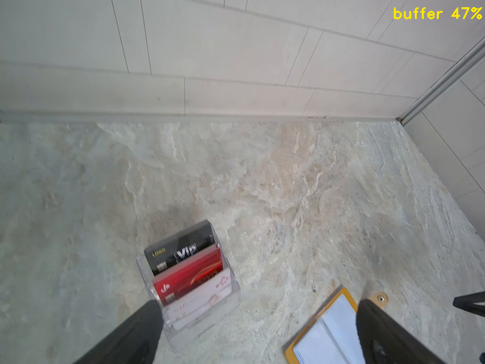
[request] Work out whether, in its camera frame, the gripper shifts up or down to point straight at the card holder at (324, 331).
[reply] down
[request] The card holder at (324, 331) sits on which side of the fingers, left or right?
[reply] right
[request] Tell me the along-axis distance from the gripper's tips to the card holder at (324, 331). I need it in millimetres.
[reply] 140
